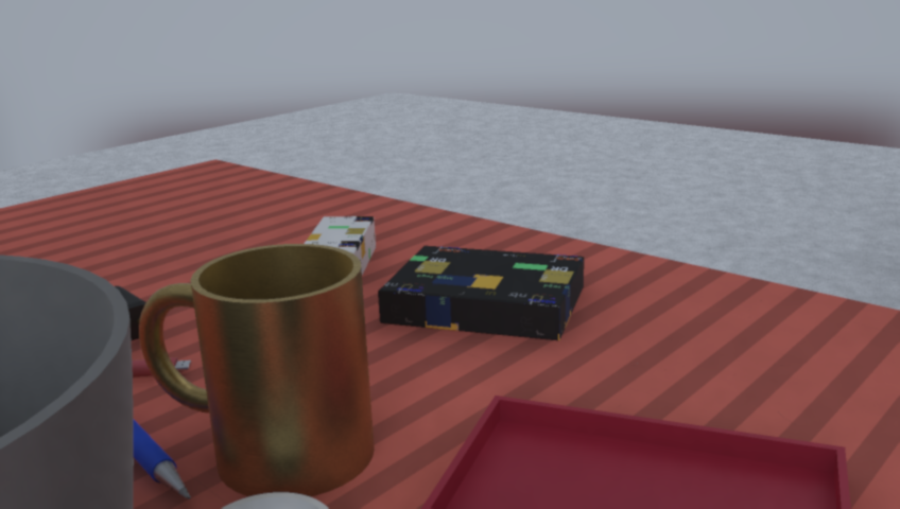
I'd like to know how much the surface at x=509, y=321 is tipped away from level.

90 deg

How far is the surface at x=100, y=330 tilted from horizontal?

84 deg

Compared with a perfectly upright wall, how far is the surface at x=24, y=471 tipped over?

6 deg

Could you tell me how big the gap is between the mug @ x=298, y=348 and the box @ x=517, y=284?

0.104 m

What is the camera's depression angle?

19 deg

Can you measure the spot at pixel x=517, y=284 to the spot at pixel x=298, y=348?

0.198 m

